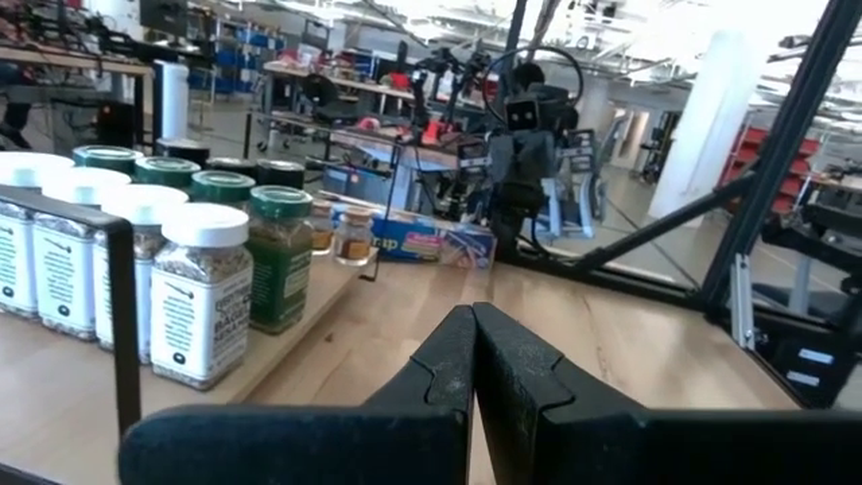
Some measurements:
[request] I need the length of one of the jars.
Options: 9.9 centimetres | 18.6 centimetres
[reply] 9.9 centimetres
